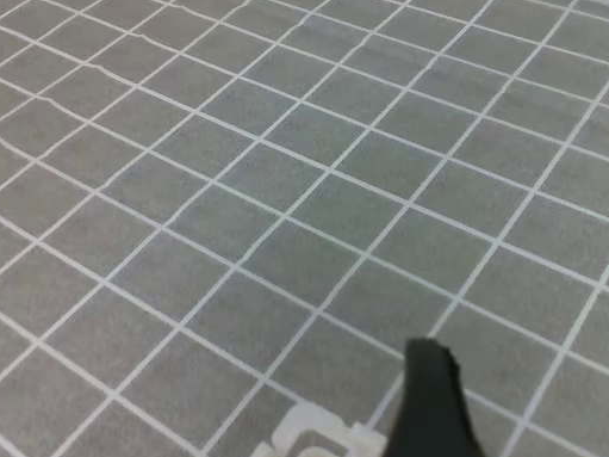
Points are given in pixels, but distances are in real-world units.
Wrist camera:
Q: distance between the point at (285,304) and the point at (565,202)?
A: Roughly 6 in
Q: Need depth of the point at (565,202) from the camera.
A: Roughly 14 in
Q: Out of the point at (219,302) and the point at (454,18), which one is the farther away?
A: The point at (454,18)
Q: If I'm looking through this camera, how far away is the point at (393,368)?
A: Roughly 11 in
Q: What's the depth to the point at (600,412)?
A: Roughly 11 in
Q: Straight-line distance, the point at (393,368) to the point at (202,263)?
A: Roughly 4 in
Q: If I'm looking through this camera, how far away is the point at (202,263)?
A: Roughly 13 in
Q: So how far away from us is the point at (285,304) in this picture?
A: Roughly 13 in
